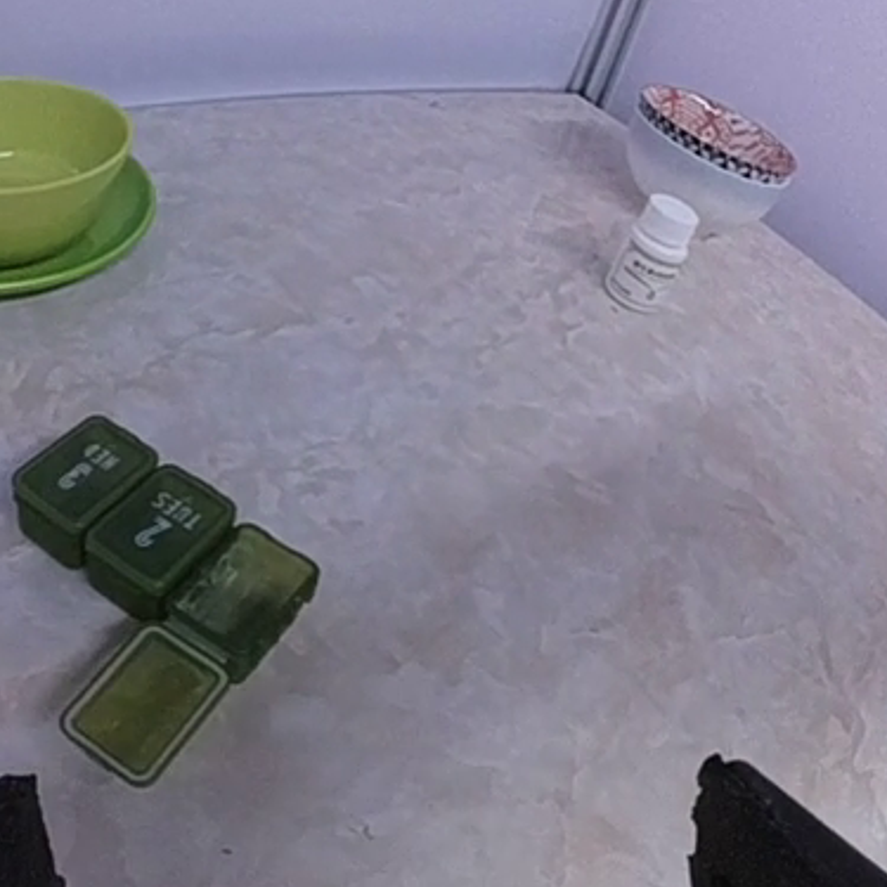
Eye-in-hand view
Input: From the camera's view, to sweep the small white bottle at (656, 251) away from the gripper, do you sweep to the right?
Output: yes
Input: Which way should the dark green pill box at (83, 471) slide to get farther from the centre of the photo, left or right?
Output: left
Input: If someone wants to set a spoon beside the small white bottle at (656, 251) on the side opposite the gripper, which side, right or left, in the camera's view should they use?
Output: right
